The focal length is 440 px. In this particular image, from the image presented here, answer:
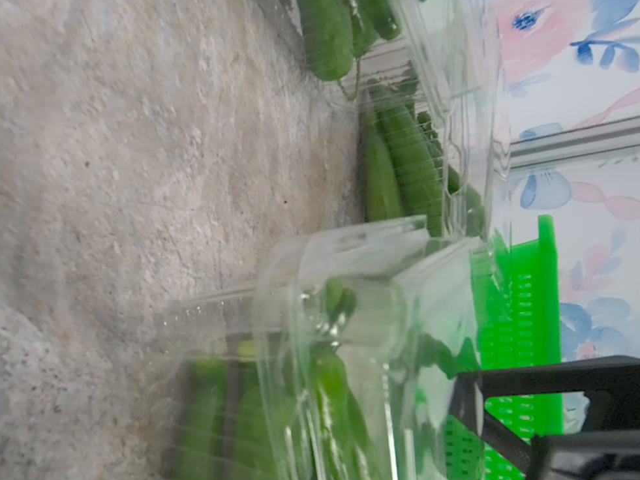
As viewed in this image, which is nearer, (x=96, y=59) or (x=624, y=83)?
(x=96, y=59)

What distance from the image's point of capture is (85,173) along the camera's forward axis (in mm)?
107

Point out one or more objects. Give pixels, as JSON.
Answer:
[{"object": "clear container", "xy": [346, 282]}]

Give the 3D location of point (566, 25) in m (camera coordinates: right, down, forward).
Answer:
(0.249, -0.207, 0.574)

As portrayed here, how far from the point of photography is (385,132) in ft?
0.97

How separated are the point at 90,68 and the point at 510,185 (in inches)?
29.71

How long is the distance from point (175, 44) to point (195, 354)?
0.10m

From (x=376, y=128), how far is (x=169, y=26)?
17.5 cm

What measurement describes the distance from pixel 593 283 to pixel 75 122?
0.74 meters

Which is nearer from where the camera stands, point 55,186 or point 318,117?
point 55,186

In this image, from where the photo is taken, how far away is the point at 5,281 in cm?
8.4

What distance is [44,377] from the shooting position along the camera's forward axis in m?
0.09

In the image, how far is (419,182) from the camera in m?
0.28

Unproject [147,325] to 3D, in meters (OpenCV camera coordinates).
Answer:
(-0.051, 0.024, 0.121)

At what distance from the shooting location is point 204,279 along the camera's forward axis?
0.483 feet

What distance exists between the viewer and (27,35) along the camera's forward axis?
0.10 m

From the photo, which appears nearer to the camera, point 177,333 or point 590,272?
point 177,333

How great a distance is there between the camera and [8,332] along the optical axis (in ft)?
0.27
